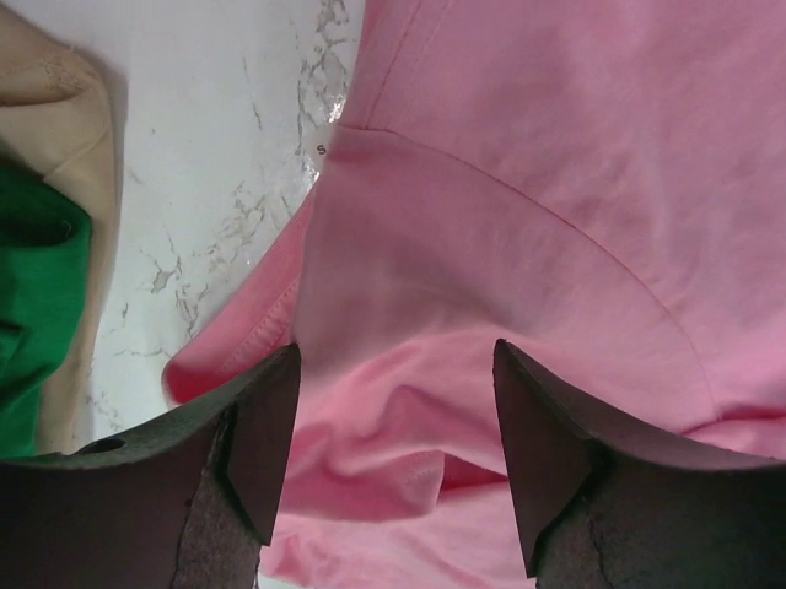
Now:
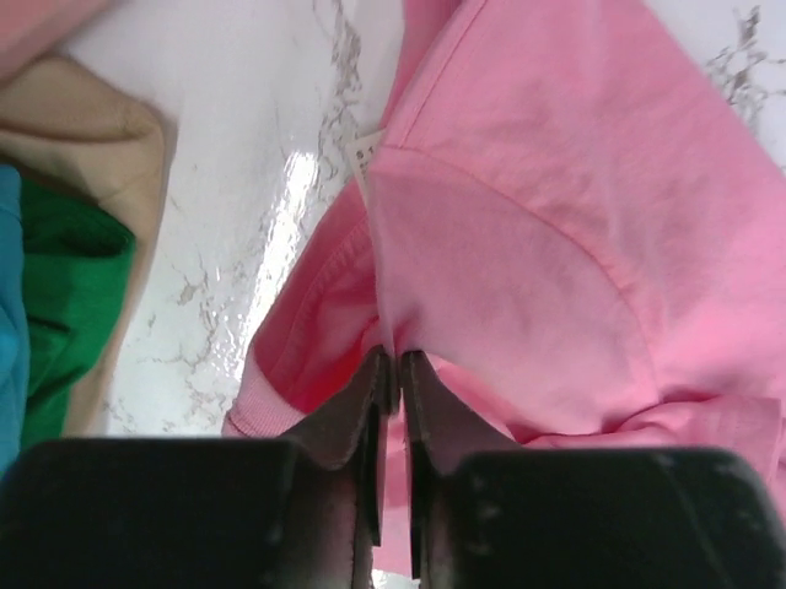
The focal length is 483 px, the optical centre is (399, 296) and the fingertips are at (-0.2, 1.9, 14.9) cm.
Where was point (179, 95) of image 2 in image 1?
[124, 38]
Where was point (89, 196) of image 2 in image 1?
[30, 171]
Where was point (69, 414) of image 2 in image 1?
[42, 412]
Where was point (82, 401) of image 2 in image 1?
[59, 397]
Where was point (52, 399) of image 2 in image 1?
[15, 401]
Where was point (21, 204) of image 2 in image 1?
out of view
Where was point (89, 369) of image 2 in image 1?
[57, 367]
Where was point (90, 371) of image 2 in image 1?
[59, 367]
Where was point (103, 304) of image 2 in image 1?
[58, 298]
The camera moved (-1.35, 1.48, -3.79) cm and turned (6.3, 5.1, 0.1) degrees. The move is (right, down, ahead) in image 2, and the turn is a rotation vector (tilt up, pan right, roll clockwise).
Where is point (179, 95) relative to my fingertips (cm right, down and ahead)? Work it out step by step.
In image 1: (124, 38)
Lens distortion: small
Without the rotation = (124, 38) rotated by (-6.3, -5.1, -0.1) degrees = (80, 91)
Shift in x = 80 - 179 = -99 px
Pixels from centre = 80 - 399 = -319 px
Depth = (focal length * move right - pixels from centre * move ahead) / shift = (483 * (-1.35) - (-319) * (-3.79)) / (-99) = (-652.05 - 1209.01) / (-99) = -1861.06 / (-99) = 18.8 cm
Right of the camera: about -8.7 cm
Down from the camera: about -7.9 cm
From the fingertips = (right, down, depth) - fingertips = (-8.7, -7.9, 18.8) - (-0.2, 1.9, 14.9) = (-8.5, -9.8, 3.9) cm
Would the fingertips close on that exact spot? no
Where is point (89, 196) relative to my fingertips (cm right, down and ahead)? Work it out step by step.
In image 1: (30, 171)
Lens distortion: small
Without the rotation = (30, 171) rotated by (-6.3, -5.1, -0.1) degrees = (-34, 220)
Shift in x = -34 - 89 = -123 px
Pixels from centre = -34 - 399 = -433 px
Depth = (focal length * move right - pixels from centre * move ahead) / shift = (483 * (-1.35) - (-433) * (-3.79)) / (-123) = (-652.05 - 1641.07) / (-123) = -2293.12 / (-123) = 18.6 cm
Right of the camera: about -12.1 cm
Down from the camera: about -3.9 cm
From the fingertips = (right, down, depth) - fingertips = (-12.1, -3.9, 18.6) - (-0.2, 1.9, 14.9) = (-11.9, -5.8, 3.7) cm
Would the fingertips close on that exact spot? no
